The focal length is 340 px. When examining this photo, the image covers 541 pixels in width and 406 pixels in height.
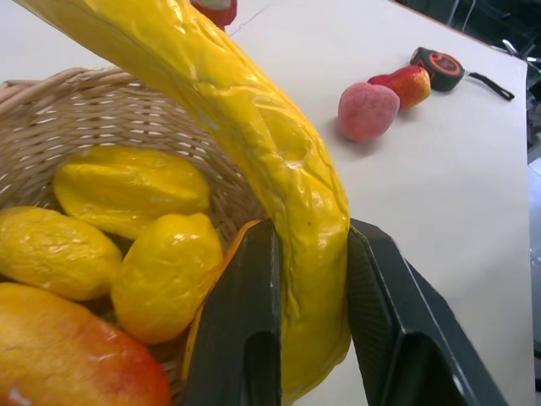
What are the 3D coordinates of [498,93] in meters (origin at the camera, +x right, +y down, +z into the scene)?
(0.345, -0.167, 0.489)

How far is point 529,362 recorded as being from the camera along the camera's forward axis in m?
0.26

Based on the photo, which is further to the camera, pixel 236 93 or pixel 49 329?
pixel 49 329

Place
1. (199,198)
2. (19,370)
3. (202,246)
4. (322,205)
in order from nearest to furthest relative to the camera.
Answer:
(322,205) < (19,370) < (202,246) < (199,198)

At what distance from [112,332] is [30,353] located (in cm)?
3.2

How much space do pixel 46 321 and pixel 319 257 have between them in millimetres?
129

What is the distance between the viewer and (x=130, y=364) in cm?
14.4

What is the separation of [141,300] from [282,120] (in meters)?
0.12

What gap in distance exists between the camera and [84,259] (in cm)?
17.0

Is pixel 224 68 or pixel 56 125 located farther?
pixel 56 125

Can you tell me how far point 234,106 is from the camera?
0.274 ft

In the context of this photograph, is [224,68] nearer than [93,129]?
Yes

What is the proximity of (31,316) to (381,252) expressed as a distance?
0.15 meters

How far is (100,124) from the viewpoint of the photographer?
21.5 centimetres

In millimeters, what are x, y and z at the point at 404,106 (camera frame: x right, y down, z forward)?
(166, -119, 400)

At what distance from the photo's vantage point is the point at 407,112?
41.3cm

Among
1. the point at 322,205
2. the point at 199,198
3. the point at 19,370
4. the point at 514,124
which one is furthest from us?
the point at 514,124

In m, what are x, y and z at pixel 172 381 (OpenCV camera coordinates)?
(-0.048, 0.089, 0.168)

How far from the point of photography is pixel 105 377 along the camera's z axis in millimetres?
135

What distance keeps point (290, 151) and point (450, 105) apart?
1.473ft

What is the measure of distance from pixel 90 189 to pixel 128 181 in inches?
0.86

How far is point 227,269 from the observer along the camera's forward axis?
6.9 cm

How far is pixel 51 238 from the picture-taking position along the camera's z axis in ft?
0.56
